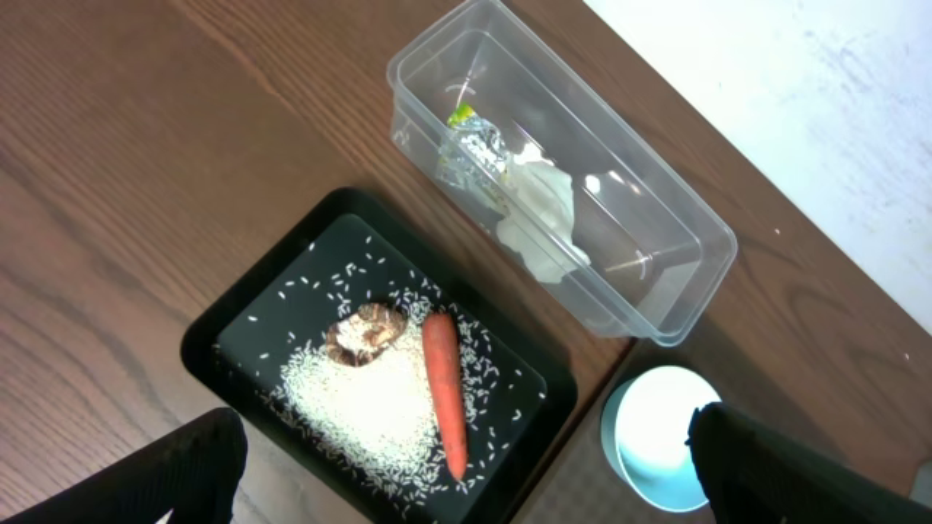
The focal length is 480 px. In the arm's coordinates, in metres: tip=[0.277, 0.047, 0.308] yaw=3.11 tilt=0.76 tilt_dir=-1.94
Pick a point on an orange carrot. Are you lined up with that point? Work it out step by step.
Orange carrot: pixel (441, 348)
Going straight down, the gripper lands at: (352, 394)
Error right in the picture ≈ 0.067 m
Error up in the picture ≈ 0.037 m
Picture right, in the arm's axes = (cos(yaw), sin(yaw)) = (cos(3.11), sin(3.11)) = (-1.000, 0.032)
Picture up, in the arm's axes = (-sin(yaw), cos(yaw)) = (-0.032, -1.000)
Move = error right · picture right + error up · picture up = 0.067 · (-1.000, 0.032) + 0.037 · (-0.032, -1.000) = (-0.068, -0.035) m
Target = tip + move = (0.277, 0.047) + (-0.068, -0.035) = (0.209, 0.012) m
Distance to move = √((-0.068)² + (-0.035)²) = 0.076 m
Lined up (within 0.02 m)? 0.076 ≥ 0.02, so no
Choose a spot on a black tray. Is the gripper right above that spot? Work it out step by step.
Black tray: pixel (351, 227)
Going straight down, the gripper lands at: (352, 394)
Error right in the picture ≈ -0.010 m
Error up in the picture ≈ 0.142 m
Picture right, in the arm's axes = (cos(yaw), sin(yaw)) = (cos(3.11), sin(3.11)) = (-1.000, 0.032)
Picture up, in the arm's axes = (-sin(yaw), cos(yaw)) = (-0.032, -1.000)
Move = error right · picture right + error up · picture up = -0.010 · (-1.000, 0.032) + 0.142 · (-0.032, -1.000) = (0.005, -0.142) m
Target = tip + move = (0.277, 0.047) + (0.005, -0.142) = (0.282, -0.095) m
Distance to move = √(0.005² + (-0.142)²) = 0.142 m
Lined up (within 0.02 m)? 0.142 ≥ 0.02, so no
